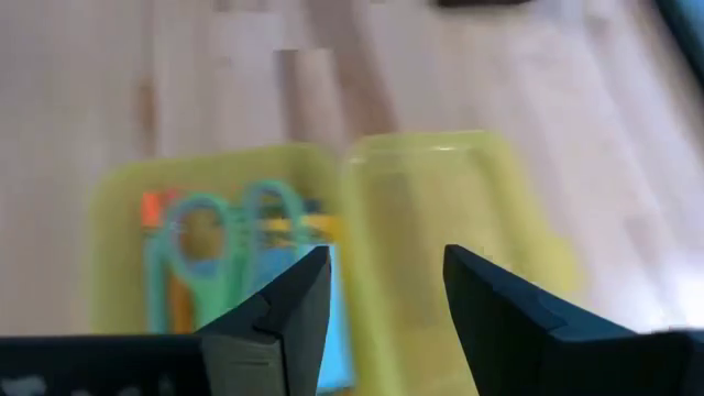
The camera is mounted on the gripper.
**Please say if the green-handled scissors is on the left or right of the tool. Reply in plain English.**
Left!

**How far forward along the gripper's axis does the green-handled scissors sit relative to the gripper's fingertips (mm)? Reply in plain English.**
70 mm along the approach axis.

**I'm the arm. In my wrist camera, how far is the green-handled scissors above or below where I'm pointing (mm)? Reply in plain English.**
Jog 52 mm down.

